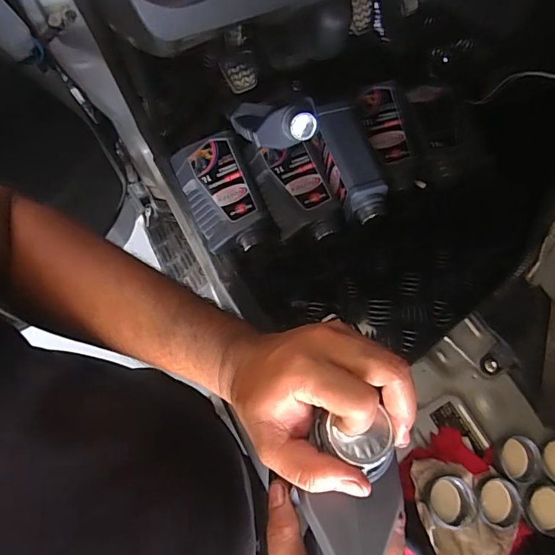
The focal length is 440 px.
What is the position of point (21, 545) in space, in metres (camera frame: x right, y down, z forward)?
(-0.108, 0.114, 0.192)

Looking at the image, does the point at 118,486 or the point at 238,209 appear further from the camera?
the point at 238,209

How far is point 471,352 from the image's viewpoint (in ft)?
1.825

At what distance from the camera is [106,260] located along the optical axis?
347mm

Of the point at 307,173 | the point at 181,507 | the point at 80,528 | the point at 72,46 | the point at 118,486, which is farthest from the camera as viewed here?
the point at 307,173

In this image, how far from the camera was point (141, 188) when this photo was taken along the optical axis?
1.025 metres

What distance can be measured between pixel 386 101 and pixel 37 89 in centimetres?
57.6

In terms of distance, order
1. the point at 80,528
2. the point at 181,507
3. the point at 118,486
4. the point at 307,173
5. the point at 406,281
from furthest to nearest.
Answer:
the point at 307,173, the point at 406,281, the point at 181,507, the point at 118,486, the point at 80,528

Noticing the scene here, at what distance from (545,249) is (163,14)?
563 mm

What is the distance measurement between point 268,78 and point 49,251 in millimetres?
670

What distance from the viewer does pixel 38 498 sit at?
0.207 m

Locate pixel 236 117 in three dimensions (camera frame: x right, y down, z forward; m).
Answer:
(-0.072, -0.285, 0.790)

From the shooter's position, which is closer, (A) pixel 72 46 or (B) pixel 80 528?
(B) pixel 80 528

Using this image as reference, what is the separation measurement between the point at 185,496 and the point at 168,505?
2.1 cm

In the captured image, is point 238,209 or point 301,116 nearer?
point 301,116

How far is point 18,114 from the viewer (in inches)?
22.40

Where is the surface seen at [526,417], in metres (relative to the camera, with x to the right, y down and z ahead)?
(0.304, 0.171, 0.523)

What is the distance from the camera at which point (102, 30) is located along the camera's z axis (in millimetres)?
588

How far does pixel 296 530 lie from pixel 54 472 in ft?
0.515

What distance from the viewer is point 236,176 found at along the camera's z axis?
30.15 inches

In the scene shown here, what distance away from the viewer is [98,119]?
0.801 meters

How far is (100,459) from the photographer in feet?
0.825

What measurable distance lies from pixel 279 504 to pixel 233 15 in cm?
45.6
